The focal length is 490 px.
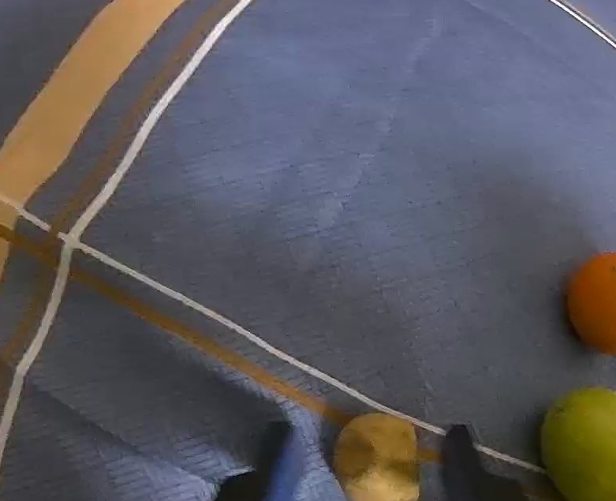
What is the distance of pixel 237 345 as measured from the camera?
0.422ft

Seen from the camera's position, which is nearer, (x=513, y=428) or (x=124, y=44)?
(x=513, y=428)

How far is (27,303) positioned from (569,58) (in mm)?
243

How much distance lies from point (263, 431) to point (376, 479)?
0.109 feet

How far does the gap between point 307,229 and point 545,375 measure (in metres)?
0.09

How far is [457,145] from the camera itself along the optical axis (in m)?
0.16

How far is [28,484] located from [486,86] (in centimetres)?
20.9

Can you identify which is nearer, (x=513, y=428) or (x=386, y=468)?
(x=386, y=468)

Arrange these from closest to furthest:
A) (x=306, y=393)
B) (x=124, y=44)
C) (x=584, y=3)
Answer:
(x=306, y=393) → (x=124, y=44) → (x=584, y=3)

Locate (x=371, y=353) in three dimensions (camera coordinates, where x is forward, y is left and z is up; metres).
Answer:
(0.135, -0.018, -0.029)

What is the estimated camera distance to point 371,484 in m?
0.11

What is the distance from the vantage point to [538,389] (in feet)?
0.46

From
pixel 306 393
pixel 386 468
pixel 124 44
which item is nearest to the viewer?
pixel 386 468

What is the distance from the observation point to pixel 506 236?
15.6cm

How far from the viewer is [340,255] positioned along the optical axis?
0.14 meters

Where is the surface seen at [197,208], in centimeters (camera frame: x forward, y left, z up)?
(13.9, 3.2, 1.3)

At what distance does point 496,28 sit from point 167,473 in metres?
0.22

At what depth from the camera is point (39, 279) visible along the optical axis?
0.407ft

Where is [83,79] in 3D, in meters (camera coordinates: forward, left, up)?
(0.148, 0.078, 0.060)

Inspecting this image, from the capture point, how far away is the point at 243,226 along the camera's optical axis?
5.52 inches

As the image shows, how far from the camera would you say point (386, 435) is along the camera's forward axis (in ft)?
0.36

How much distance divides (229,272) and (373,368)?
49 mm
